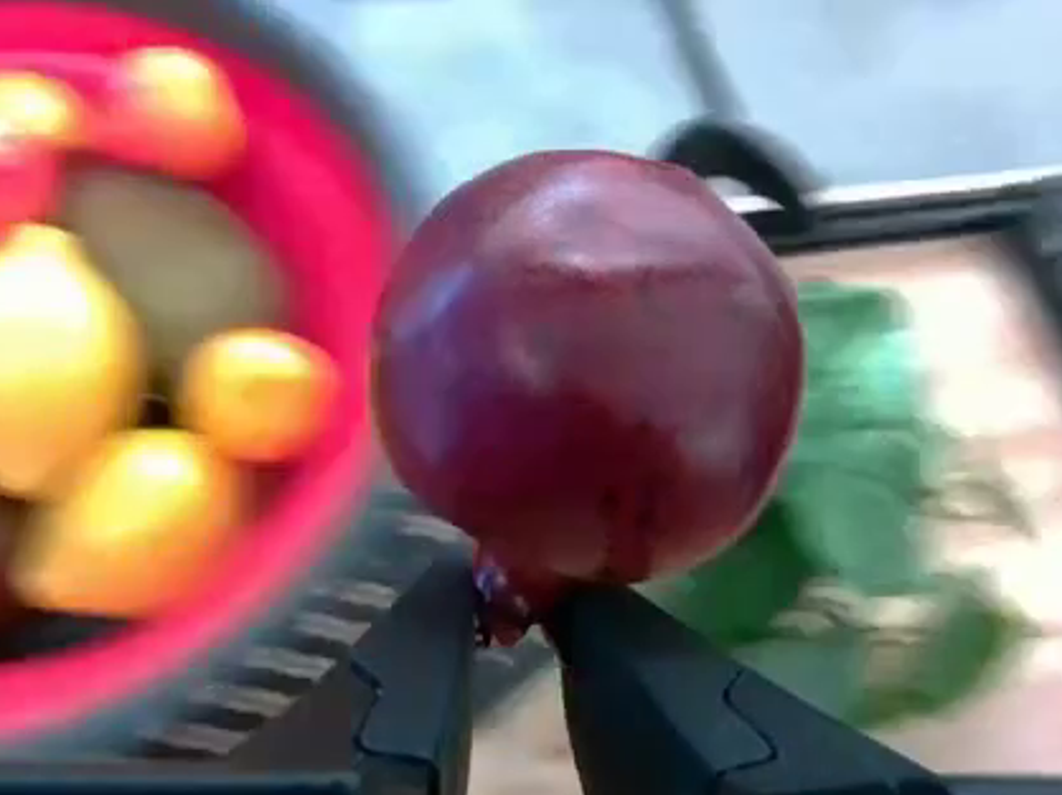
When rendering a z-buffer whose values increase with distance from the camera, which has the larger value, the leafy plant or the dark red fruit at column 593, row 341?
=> The leafy plant.
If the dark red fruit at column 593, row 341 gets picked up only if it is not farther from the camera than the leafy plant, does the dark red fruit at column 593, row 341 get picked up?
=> Yes.
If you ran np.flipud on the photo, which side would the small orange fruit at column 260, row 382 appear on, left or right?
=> Left.
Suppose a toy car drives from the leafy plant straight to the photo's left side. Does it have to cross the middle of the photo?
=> Yes.
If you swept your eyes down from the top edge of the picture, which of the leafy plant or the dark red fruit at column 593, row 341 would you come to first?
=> The dark red fruit.
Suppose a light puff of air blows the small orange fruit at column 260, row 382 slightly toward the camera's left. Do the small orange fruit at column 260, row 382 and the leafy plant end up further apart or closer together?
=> Further apart.
